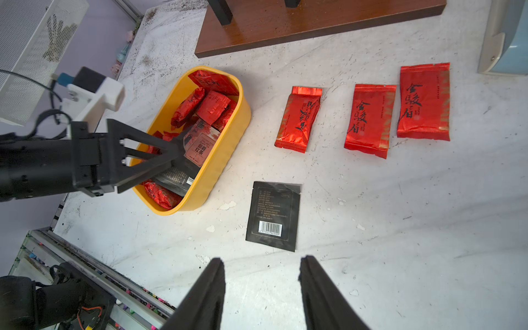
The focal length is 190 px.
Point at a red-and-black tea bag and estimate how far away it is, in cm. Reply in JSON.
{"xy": [303, 104], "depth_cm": 30.5}
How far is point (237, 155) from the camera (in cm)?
34.4
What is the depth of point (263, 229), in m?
0.29
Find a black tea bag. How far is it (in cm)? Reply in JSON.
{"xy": [275, 198], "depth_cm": 29.1}
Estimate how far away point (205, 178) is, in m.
0.30
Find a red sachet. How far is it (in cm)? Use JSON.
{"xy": [424, 80], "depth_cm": 25.4}
